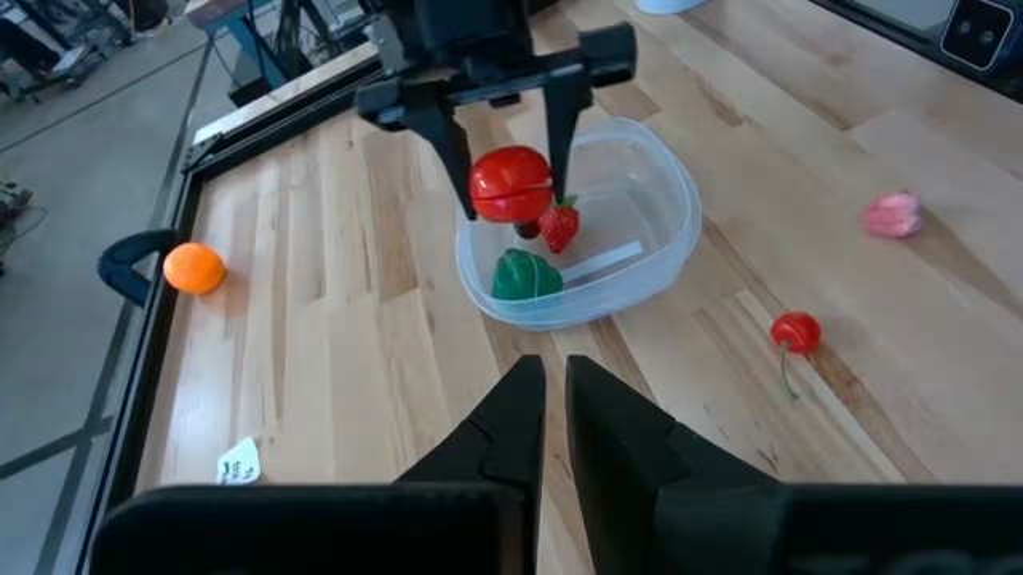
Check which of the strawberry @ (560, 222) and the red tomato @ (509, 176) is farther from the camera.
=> Between the strawberry @ (560, 222) and the red tomato @ (509, 176), the more distant from the lens is the strawberry.
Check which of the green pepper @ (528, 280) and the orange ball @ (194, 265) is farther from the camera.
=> Between the green pepper @ (528, 280) and the orange ball @ (194, 265), the more distant from the lens is the orange ball.
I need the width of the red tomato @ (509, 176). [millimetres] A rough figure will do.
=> The width of the red tomato @ (509, 176) is 46 mm.
